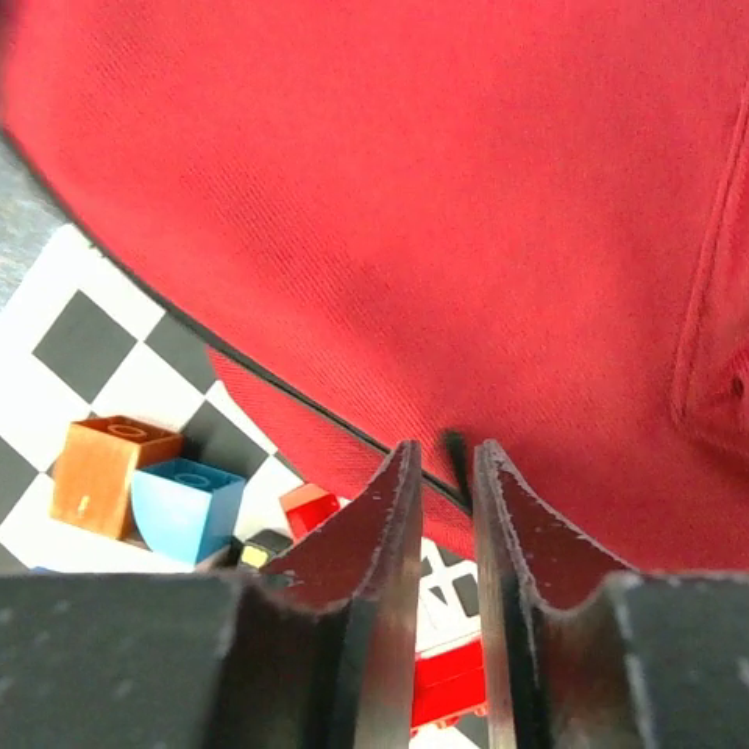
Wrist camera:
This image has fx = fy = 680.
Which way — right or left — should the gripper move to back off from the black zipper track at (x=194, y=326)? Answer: right
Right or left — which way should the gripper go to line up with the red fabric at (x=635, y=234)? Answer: right
